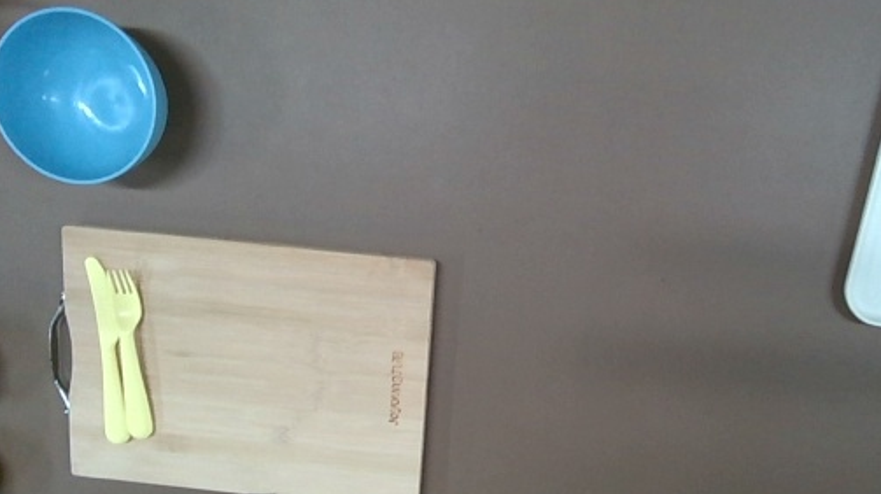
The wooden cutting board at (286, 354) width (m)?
0.326 m

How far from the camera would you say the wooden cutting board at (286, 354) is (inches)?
24.0 in

